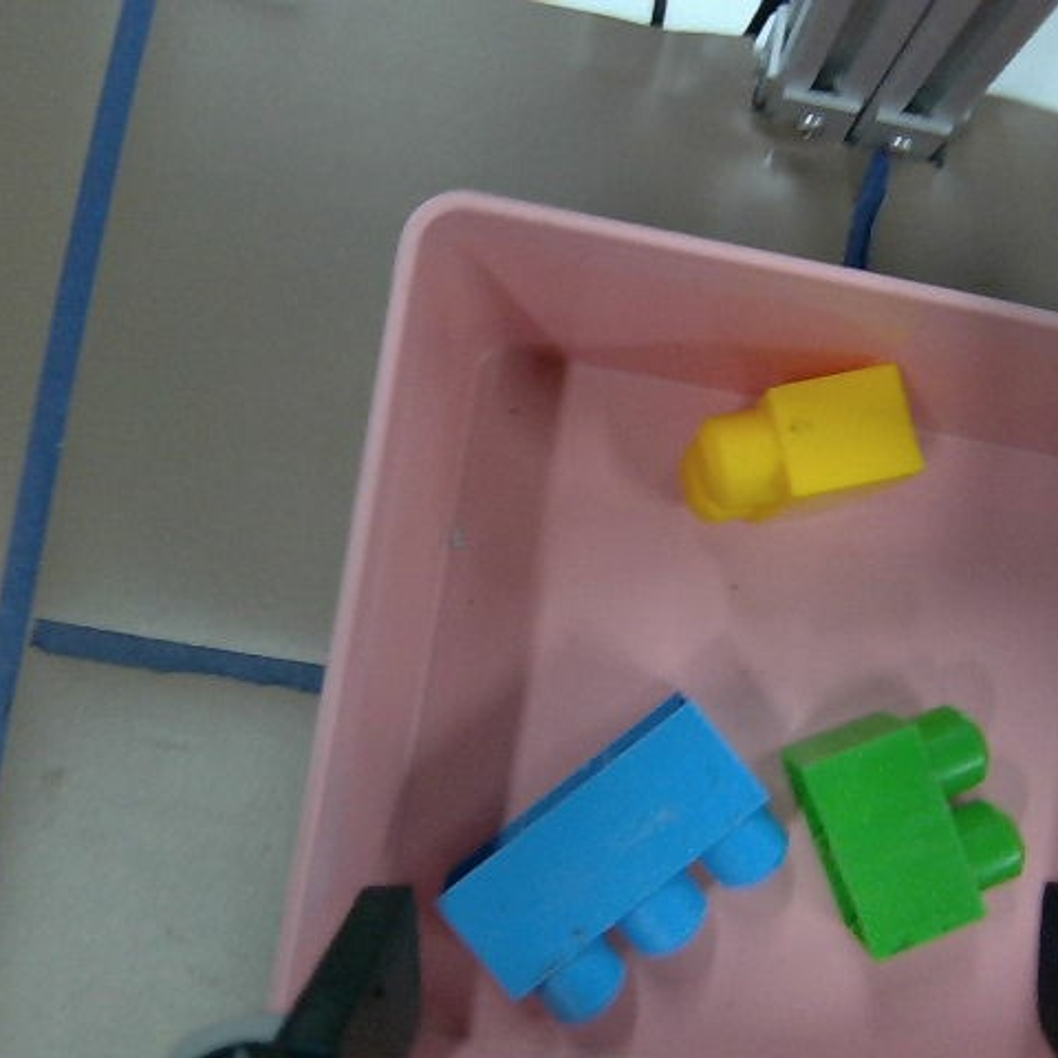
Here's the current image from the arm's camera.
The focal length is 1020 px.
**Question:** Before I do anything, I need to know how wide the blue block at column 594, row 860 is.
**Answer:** 59 mm

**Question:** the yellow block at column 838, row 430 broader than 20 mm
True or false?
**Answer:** true

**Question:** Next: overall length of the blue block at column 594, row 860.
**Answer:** 92 mm

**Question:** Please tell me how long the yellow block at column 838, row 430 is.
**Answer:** 72 mm

